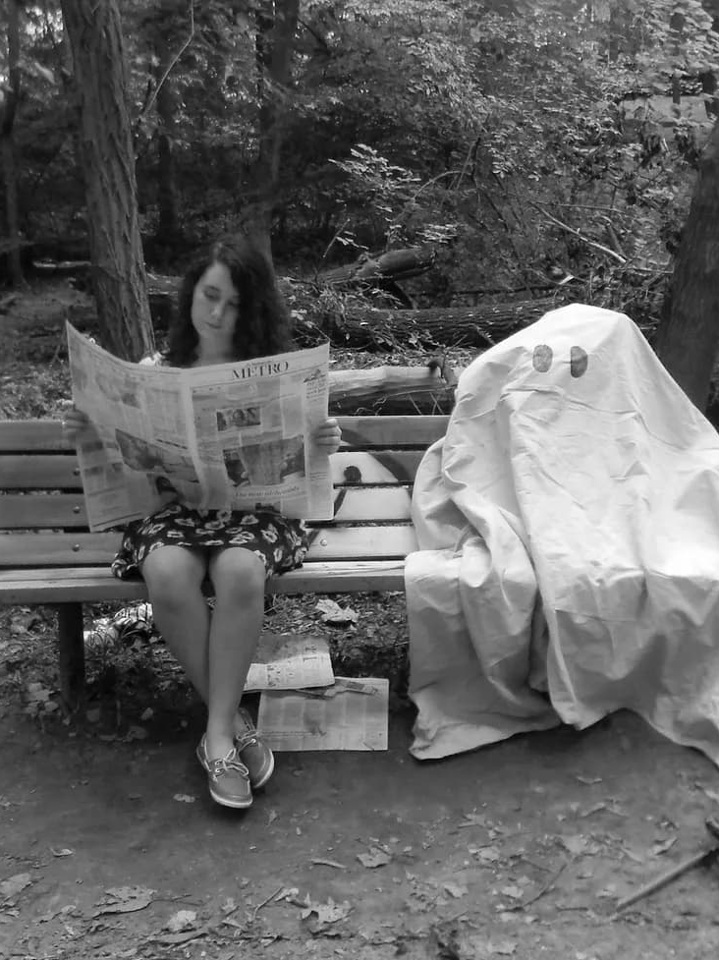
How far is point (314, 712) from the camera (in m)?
3.47
